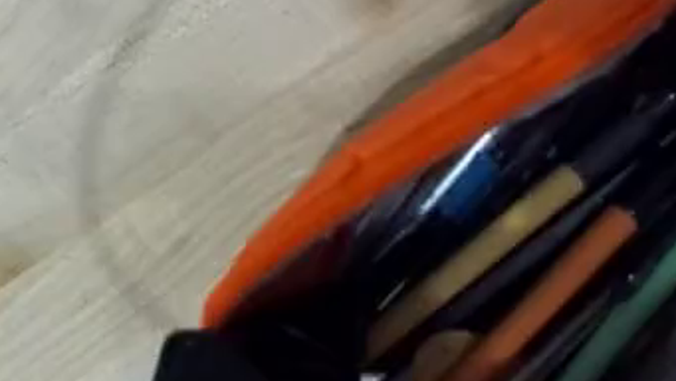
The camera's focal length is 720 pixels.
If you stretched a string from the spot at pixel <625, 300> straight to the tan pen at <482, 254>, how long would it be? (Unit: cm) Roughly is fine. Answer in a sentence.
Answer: As the crow flies, the spot at pixel <625, 300> to the tan pen at <482, 254> is 4 centimetres.
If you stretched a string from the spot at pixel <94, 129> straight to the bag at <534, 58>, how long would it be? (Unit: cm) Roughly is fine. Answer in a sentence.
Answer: As the crow flies, the spot at pixel <94, 129> to the bag at <534, 58> is 16 centimetres.
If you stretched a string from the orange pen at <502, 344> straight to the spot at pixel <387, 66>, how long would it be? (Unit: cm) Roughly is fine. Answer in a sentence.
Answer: As the crow flies, the orange pen at <502, 344> to the spot at pixel <387, 66> is 10 centimetres.
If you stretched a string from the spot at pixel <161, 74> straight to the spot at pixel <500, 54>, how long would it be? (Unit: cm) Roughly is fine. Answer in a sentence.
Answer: As the crow flies, the spot at pixel <161, 74> to the spot at pixel <500, 54> is 13 centimetres.
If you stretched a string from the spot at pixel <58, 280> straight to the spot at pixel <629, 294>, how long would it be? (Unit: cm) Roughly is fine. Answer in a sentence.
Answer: As the crow flies, the spot at pixel <58, 280> to the spot at pixel <629, 294> is 21 centimetres.
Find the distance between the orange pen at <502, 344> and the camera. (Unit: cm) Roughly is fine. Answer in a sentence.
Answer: Along the camera's viewing axis, the orange pen at <502, 344> is 21 centimetres out.
